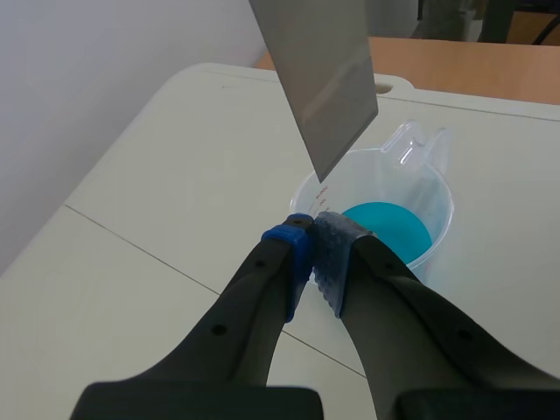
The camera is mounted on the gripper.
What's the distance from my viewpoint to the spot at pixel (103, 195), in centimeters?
about 41 cm
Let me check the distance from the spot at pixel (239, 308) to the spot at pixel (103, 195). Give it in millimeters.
about 402 mm
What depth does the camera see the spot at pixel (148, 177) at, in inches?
about 16 in
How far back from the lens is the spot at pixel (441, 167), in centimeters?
about 29 cm
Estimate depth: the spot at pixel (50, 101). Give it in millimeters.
about 508 mm
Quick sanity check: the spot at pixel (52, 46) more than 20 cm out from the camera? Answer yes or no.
yes
